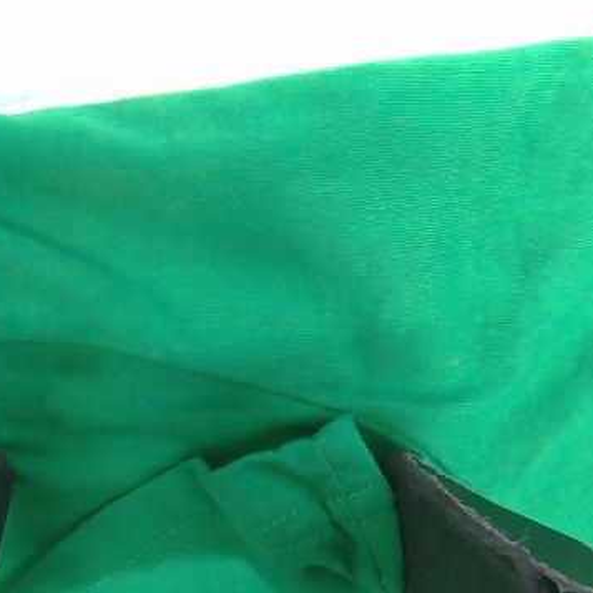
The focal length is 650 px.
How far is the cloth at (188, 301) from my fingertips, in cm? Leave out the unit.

3.9

